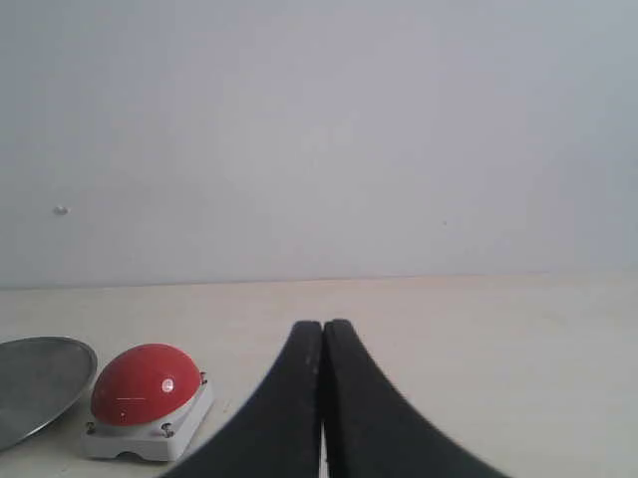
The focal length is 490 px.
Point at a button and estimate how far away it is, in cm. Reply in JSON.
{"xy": [147, 383], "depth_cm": 40.2}
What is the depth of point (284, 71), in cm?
61.7
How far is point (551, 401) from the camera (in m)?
0.44
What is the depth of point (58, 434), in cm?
44.0
